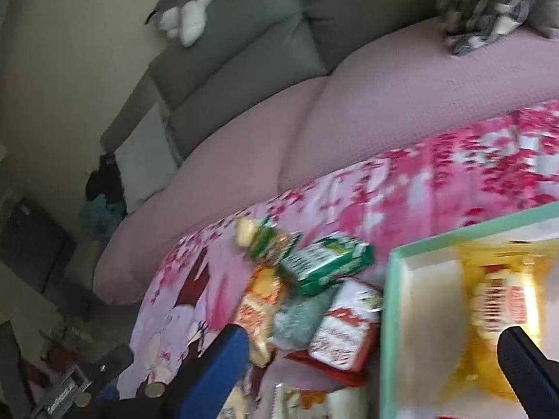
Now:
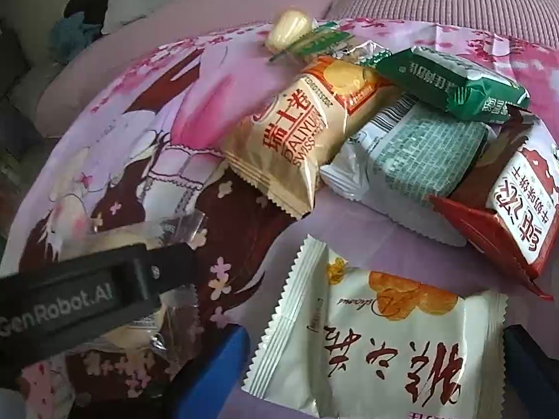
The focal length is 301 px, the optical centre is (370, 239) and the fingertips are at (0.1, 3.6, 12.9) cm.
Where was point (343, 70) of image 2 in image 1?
[263, 281]
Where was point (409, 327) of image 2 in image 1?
[313, 410]
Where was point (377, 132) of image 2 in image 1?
[281, 317]
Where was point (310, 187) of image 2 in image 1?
[264, 351]
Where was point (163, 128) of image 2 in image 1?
[201, 318]
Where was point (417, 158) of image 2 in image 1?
[298, 326]
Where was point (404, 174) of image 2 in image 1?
[293, 337]
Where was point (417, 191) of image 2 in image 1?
[300, 345]
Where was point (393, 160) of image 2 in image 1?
[288, 331]
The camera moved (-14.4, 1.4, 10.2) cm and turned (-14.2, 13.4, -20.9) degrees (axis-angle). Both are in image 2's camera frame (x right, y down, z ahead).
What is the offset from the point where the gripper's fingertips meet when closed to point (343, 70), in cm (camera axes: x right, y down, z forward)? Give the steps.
Same point in image 1: (263, 281)
Lens distortion: large, but it mostly cancels out here
Corrected for the turn = (263, 281) rotated by (14.2, -13.4, 20.9) degrees = (179, 147)
Parallax in x = 179 - 343 = -164 px
Pixels from centre = 179 - 370 = -191 px
Depth = (focal length * move right - pixels from centre * move ahead) / parallax = (301 * (-14.4) - (-191) * 10.2) / (-164) = (-4334.4 - (-1948.2)) / (-164) = -2386.2 / (-164) = 14.5 cm
Right of the camera ~ -1.5 cm
Down from the camera ~ -9.2 cm
Offset = (right, down, depth) - fingertips = (-1.5, -9.2, 14.5) - (0.1, 3.6, 12.9) = (-1.6, -12.8, 1.6) cm
Would closing now pinch that exact spot? no
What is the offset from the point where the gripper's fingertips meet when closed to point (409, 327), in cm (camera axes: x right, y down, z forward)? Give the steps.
Same point in image 1: (313, 410)
Lens distortion: too large to triangulate
Depth by eye ~ 9.5 cm
Right of the camera = (x - centre x) * depth / focal length = (409 - 370) * 9.5 / 301 = 1.2 cm
Down from the camera = (y - centre y) * depth / focal length = (327 - 239) * 9.5 / 301 = 2.8 cm
Offset = (right, down, depth) - fingertips = (1.2, 2.8, 9.5) - (0.1, 3.6, 12.9) = (1.1, -0.8, -3.4) cm
Would closing now pinch that exact spot? maybe
